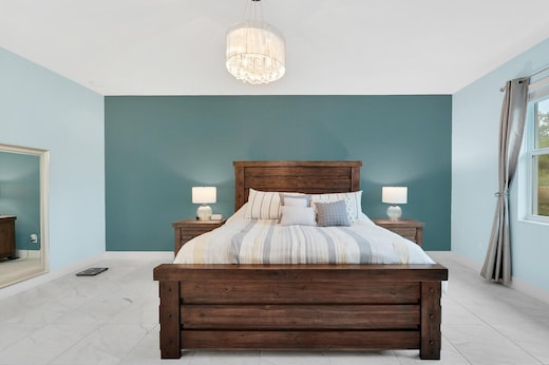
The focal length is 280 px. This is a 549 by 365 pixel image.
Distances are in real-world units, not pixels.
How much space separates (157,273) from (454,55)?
341cm

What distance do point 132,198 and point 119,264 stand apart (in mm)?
958

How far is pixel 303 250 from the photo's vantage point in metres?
1.90

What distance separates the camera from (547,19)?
2170mm

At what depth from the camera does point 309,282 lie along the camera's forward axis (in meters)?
1.77

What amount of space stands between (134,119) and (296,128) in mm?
2448

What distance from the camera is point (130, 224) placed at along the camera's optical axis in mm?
4405

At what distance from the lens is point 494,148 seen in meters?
3.16

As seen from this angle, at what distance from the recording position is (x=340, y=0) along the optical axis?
2.05 m

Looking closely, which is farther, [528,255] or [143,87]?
[143,87]

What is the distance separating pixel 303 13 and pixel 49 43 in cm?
250

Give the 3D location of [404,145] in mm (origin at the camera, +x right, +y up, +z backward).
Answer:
(1982, 565, -4058)

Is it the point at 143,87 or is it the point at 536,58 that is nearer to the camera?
the point at 536,58

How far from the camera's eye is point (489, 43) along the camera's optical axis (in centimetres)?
256

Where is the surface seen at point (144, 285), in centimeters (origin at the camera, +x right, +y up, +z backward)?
(-146, -117, -328)

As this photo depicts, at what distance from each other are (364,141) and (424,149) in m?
0.92

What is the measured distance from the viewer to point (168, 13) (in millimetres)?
2318

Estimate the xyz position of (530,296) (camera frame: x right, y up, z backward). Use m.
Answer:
(2.58, -1.15, -2.59)

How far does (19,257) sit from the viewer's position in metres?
3.26

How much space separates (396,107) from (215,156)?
2826 mm

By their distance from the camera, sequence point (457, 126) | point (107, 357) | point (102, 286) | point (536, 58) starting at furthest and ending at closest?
1. point (457, 126)
2. point (102, 286)
3. point (536, 58)
4. point (107, 357)

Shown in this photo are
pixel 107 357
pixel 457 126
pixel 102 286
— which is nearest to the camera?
pixel 107 357

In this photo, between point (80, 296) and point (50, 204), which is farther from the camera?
point (50, 204)
